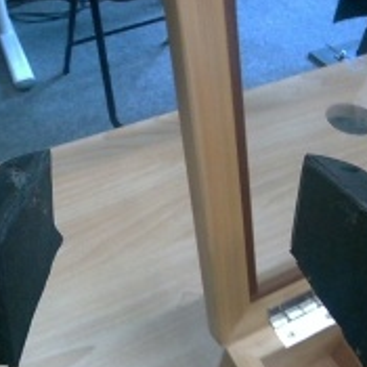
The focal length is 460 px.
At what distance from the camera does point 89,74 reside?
1.502m

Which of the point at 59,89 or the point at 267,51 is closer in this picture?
the point at 267,51

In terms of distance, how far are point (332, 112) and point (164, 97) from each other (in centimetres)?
124.1

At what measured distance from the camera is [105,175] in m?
0.398

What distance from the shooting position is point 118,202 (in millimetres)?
378

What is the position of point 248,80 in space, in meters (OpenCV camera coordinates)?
(0.026, -0.042, 0.187)

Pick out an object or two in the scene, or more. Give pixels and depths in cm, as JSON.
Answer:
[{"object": "hinge", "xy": [298, 317], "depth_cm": 23.8}]

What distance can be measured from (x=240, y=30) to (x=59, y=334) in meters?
0.227

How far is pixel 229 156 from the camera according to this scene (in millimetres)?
184

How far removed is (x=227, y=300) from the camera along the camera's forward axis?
0.218 m

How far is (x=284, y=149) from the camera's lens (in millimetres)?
204

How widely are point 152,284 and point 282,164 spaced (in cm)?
16.2

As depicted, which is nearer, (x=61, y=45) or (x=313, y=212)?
(x=313, y=212)

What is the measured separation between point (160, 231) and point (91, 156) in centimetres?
10.6

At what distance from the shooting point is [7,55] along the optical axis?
4.884 feet

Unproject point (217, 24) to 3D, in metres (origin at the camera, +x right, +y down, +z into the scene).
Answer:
(0.011, -0.056, 0.159)

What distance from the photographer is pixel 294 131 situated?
206mm

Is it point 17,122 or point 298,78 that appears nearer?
point 298,78
